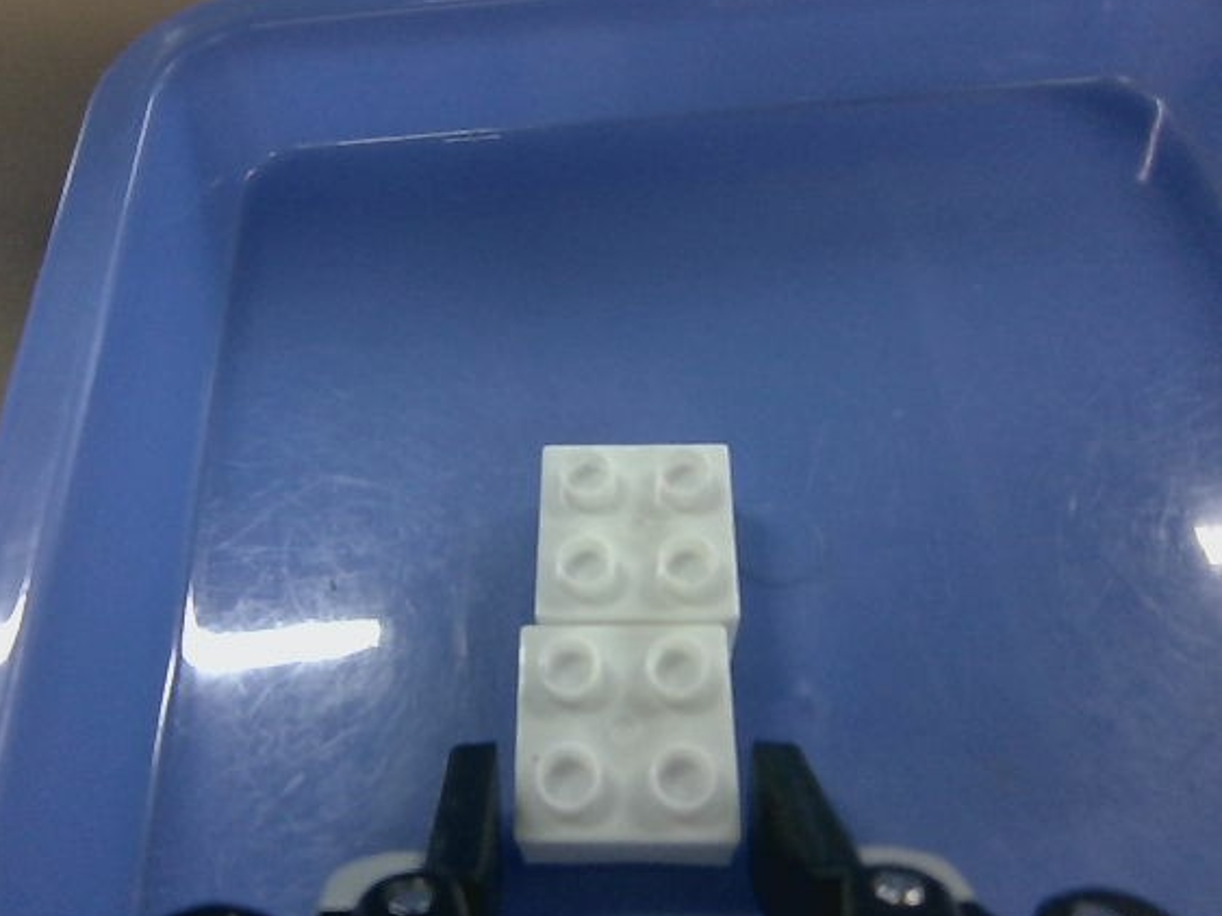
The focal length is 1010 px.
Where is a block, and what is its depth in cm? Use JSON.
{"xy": [624, 706], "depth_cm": 15.0}
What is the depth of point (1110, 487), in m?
0.185
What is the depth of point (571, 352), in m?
0.210
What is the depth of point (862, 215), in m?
0.224
